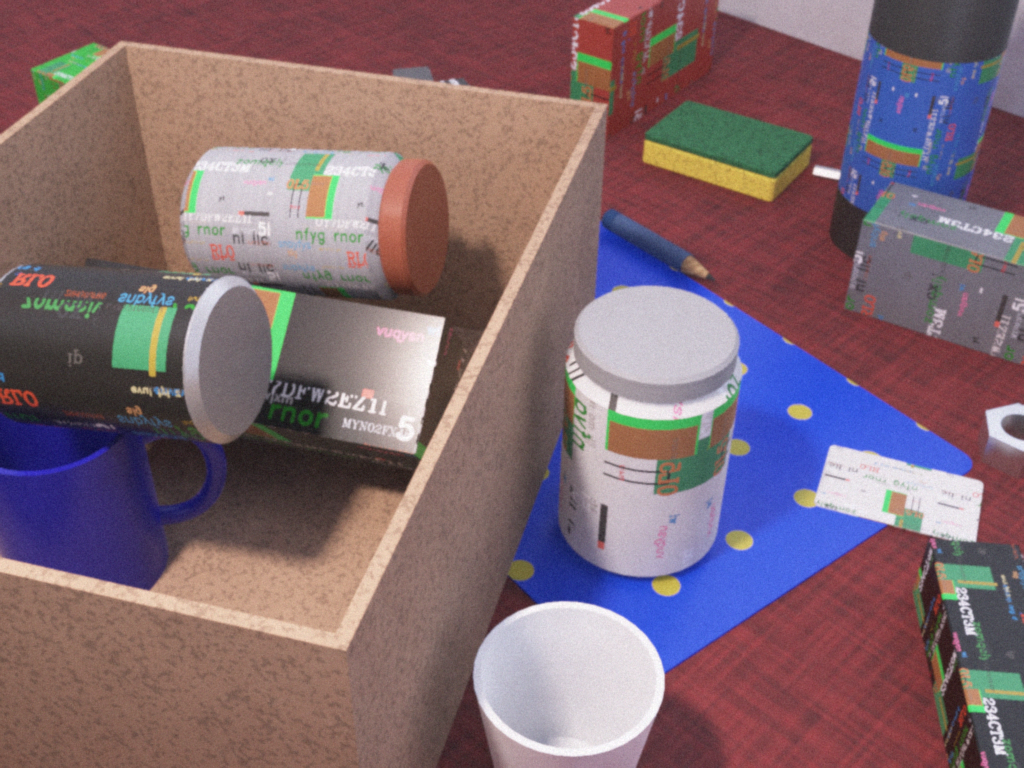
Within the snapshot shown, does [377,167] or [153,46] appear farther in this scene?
[153,46]

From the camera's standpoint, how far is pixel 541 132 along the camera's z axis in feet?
2.33

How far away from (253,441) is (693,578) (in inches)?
10.38

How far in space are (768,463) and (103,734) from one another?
1.314ft

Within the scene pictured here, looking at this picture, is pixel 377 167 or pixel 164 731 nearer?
pixel 164 731

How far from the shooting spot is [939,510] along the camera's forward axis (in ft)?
2.25

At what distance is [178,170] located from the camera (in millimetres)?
794

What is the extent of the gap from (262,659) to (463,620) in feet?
0.54

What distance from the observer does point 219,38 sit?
3.868ft

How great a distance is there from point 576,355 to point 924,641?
0.731 ft

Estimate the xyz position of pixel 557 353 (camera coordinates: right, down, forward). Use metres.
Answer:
(0.025, -0.017, 0.676)

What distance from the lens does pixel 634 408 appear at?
0.57 m

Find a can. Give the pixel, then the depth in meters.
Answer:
(133, 351), 0.520 meters

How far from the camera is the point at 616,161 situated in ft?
3.28

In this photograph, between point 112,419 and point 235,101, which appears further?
point 235,101

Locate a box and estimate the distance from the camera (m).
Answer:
(640, 54), 1.016 m

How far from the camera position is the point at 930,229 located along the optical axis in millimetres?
788

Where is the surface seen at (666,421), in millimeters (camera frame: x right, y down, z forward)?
(71, 17, 573)

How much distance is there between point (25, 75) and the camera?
111.1 centimetres
